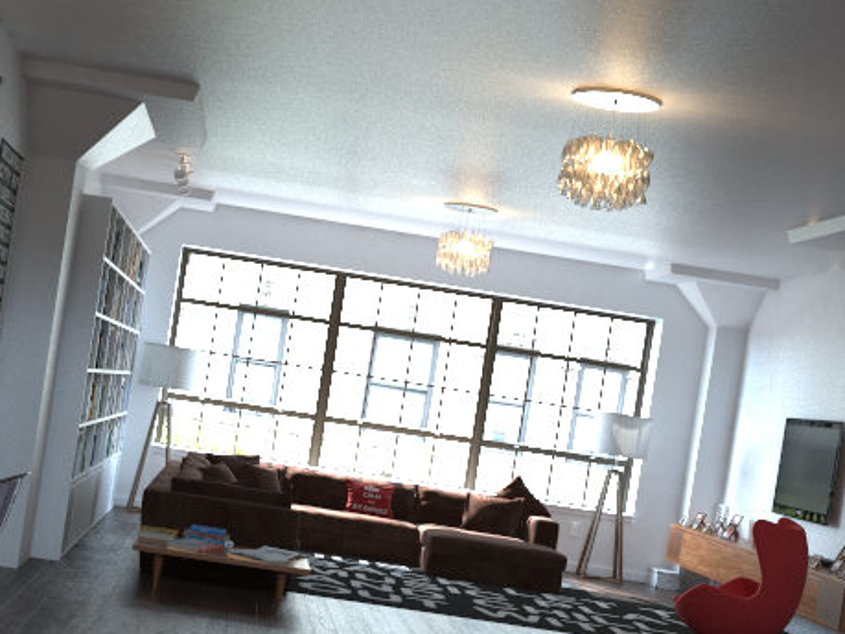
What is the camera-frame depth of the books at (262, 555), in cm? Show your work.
Edges: (228, 550), (289, 560)
Actual size across the line of sight ~ 38.6 cm
Size in the image = sqrt((289 - 228)**2 + (560 - 550)**2) = 62 px
Focal length ~ 1630 px
Depth = focal length * actual size / size in the image = 1630 * 38.6 / 62 = 1014.8 cm
